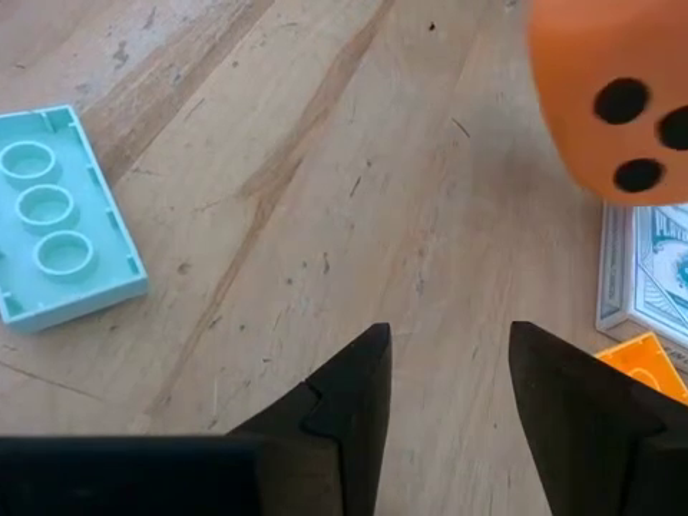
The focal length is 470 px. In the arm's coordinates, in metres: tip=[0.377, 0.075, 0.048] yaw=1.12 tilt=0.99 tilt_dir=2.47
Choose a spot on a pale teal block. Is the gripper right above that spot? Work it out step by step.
Pale teal block: pixel (52, 237)
Going straight down, the gripper lands at: (391, 397)
Offset right in the image ≈ -0.098 m
Offset up in the image ≈ 0.027 m
Image right, in the arm's axes = (cos(yaw), sin(yaw)) = (cos(1.12), sin(1.12)) = (0.436, 0.900)
Image up, in the arm's axes = (-sin(yaw), cos(yaw)) = (-0.900, 0.436)
Move = offset right × image right + offset up × image up = -0.098 × (0.436, 0.900) + 0.027 × (-0.900, 0.436) = (-0.067, -0.076) m
Goal = tip + move = (0.377, 0.075) + (-0.067, -0.076) = (0.310, -0.001) m
Distance to move = √((-0.067)² + (-0.076)²) = 0.101 m
Lined up (within 0.02 m)? 0.101 ≥ 0.02, so no
